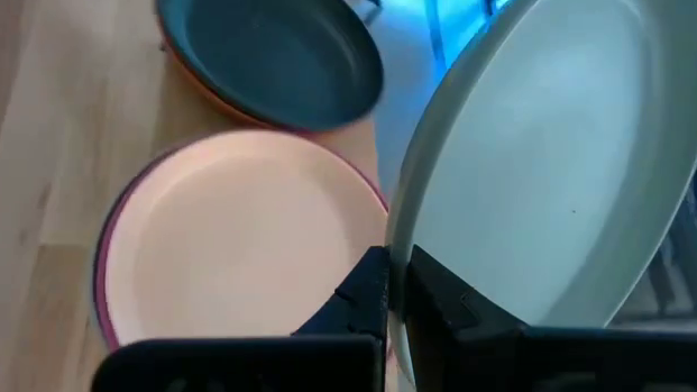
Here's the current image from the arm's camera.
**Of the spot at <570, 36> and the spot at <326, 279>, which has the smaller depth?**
The spot at <570, 36> is closest.

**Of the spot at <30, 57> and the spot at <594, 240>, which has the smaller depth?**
The spot at <594, 240> is closest.

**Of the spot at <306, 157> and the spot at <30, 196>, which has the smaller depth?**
The spot at <306, 157> is closest.

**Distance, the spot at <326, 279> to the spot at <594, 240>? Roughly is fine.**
Just about 169 mm.

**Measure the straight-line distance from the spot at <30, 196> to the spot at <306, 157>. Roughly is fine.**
Around 265 mm, point to point.

